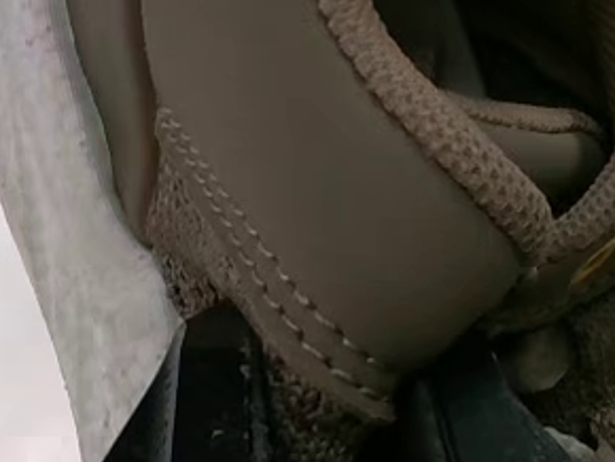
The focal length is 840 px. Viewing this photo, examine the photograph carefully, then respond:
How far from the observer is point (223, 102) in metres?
0.077

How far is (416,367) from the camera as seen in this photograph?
0.237ft

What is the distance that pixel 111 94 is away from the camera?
103 millimetres

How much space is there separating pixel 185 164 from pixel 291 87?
1.7 cm

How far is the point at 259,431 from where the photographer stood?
0.066m

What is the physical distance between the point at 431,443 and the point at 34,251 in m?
0.071

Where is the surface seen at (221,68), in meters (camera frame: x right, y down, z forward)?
(-0.008, -0.015, 0.077)

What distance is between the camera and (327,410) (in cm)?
7.1

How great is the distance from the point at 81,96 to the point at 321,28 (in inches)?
2.08

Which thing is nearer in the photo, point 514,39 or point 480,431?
point 480,431

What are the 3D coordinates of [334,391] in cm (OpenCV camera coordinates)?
(0.2, 1.4, 7.1)

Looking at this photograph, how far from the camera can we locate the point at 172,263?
0.314ft

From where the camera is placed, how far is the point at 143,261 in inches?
4.00

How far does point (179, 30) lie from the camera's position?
0.081 meters

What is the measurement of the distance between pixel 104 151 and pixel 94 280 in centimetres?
1.7

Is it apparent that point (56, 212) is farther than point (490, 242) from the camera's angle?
Yes

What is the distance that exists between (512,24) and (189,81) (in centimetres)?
4.3

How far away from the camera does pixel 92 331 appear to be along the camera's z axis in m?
0.106

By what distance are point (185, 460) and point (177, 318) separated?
3.6 cm

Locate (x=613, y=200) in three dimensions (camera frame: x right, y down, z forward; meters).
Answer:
(0.027, -0.003, 0.077)

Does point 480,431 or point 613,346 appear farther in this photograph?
point 613,346
